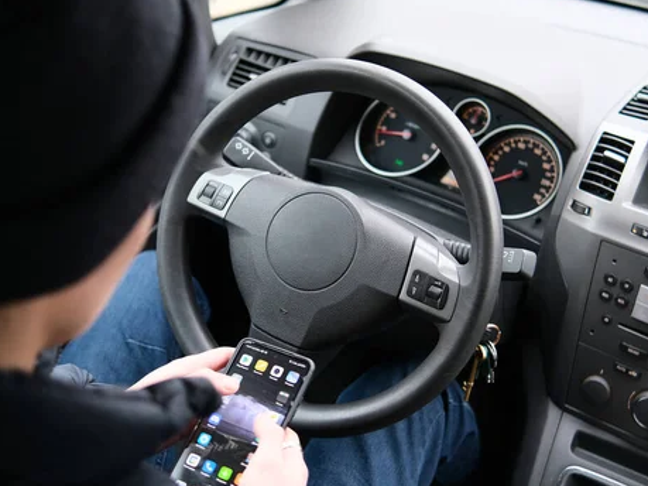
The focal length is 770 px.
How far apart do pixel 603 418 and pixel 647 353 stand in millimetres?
157

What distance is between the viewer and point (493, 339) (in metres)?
1.17

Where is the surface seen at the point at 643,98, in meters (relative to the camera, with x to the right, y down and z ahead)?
(0.52, -0.23, 1.23)

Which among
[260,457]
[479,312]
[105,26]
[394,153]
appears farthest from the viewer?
[394,153]

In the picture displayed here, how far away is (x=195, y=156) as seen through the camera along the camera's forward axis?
3.79 ft

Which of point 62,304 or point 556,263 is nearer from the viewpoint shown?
point 62,304

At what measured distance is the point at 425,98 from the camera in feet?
3.16

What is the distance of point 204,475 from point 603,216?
704mm

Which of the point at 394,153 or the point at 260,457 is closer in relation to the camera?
the point at 260,457

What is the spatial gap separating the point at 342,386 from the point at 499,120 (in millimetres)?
573

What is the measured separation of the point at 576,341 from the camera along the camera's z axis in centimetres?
125

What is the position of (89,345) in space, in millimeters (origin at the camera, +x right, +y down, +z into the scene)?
(-370, 162, 1238)

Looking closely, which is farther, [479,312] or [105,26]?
[479,312]

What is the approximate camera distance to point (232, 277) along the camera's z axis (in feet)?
5.11

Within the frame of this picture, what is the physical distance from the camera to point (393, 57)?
148cm

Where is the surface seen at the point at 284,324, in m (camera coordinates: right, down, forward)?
(-0.05, 0.11, 1.06)

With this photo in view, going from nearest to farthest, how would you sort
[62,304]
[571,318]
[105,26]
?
[105,26] → [62,304] → [571,318]

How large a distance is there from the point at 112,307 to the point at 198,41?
874 mm

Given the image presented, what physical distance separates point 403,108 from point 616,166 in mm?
411

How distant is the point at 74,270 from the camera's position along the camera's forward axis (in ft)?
1.55

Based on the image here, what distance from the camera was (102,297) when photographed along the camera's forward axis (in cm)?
55

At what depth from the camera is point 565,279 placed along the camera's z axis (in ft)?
4.03

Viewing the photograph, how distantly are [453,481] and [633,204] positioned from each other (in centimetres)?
62
